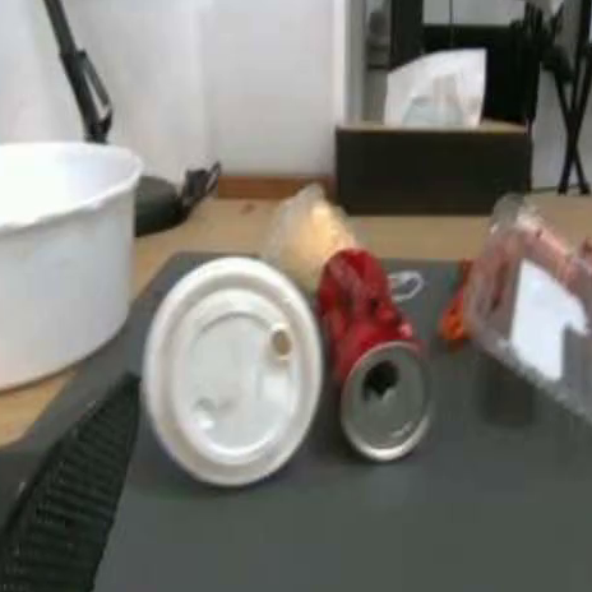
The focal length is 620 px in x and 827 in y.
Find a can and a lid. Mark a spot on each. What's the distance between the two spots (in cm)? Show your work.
Can: at (377, 355), depth ≈ 33.0 cm
Lid: at (232, 377), depth ≈ 30.8 cm
Difference across the image ≈ 7.3 cm
Depth difference = 33.0 - 30.8 = 2.2 cm
Straight-line distance = √(difference across the image² + depth difference²) = √(7.3² + 2.2²) = 7.6 cm
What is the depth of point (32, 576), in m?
0.079
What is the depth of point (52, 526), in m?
0.085
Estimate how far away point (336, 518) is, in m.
0.307
